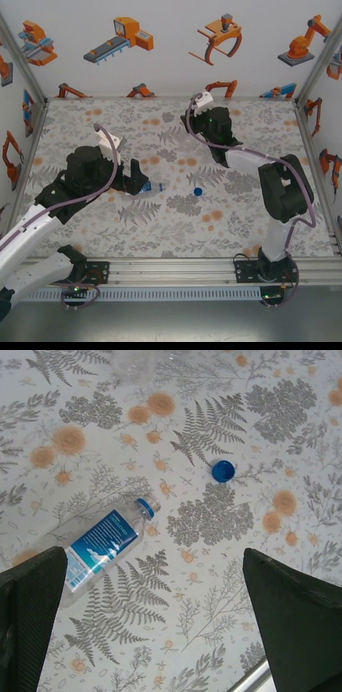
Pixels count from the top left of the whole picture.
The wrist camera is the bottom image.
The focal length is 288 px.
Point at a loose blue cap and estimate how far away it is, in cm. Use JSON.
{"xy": [223, 471], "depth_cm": 41.8}
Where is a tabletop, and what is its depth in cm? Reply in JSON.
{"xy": [329, 428], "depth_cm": 48.9}
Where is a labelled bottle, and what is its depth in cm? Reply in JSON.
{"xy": [103, 541], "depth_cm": 30.5}
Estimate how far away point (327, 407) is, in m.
0.499
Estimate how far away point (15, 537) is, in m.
0.340
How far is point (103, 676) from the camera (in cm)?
32.7
